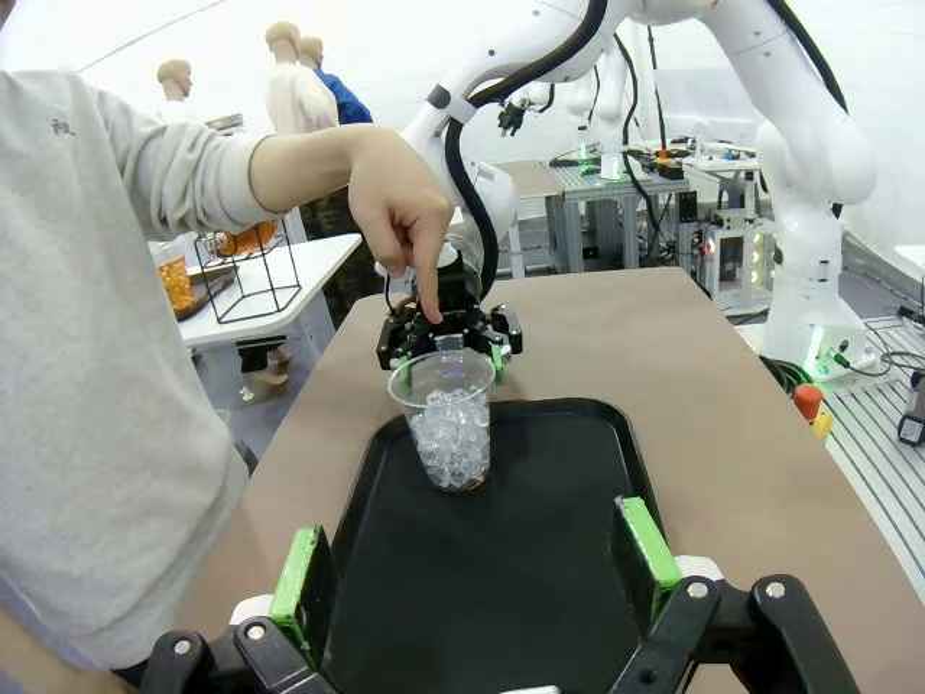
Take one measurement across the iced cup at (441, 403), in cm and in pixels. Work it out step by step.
Real size: about 12.6 cm
Edge pixels: (441, 352), (441, 489)
Size in the image = 489 - 352 = 137 px
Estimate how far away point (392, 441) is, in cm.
54.9
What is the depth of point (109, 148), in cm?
40.1
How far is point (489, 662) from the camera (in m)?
0.311
